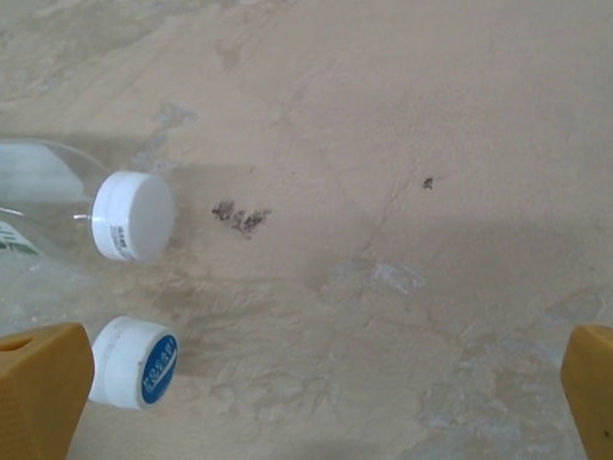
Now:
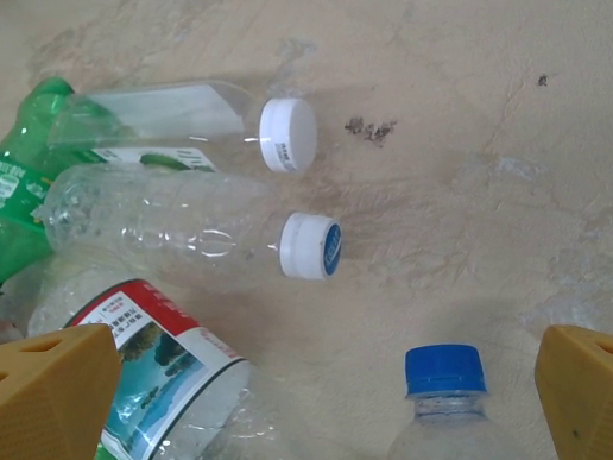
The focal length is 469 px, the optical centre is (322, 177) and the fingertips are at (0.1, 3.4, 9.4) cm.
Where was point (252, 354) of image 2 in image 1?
out of view
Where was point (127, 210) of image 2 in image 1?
out of view
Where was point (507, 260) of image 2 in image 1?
[374, 392]
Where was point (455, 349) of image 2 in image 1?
out of view
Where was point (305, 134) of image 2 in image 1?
[153, 218]
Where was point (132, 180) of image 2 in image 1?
out of view
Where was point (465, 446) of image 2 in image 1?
out of view
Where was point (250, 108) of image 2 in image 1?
[92, 179]
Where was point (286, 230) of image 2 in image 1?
[100, 340]
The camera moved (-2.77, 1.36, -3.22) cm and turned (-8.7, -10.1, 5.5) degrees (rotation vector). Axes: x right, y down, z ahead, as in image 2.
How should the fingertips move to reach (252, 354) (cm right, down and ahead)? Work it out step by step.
Same point in image 1: out of view, so can't triangulate
Depth ≈ 24.6 cm
Right of the camera = (x - centre x) × depth / focal length = (252 - 322) × 24.6 / 469 = -3.7 cm
Down from the camera = (y - centre y) × depth / focal length = (354 - 177) × 24.6 / 469 = 9.3 cm
From the fingertips = (right, down, depth) - fingertips = (-3.7, 9.3, 24.6) - (0.1, 3.4, 9.4) = (-3.8, 5.9, 15.2) cm
Would the fingertips close on that exact spot? no
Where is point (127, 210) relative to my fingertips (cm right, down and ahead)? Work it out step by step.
Same point in image 1: out of view, so can't triangulate
Depth ≈ 23.9 cm
Right of the camera = (x - centre x) × depth / focal length = (127 - 322) × 23.9 / 469 = -9.9 cm
Down from the camera = (y - centre y) × depth / focal length = (210 - 177) × 23.9 / 469 = 1.7 cm
From the fingertips = (right, down, depth) - fingertips = (-9.9, 1.7, 23.9) - (0.1, 3.4, 9.4) = (-10.0, -1.7, 14.5) cm
Would the fingertips close on that exact spot? no
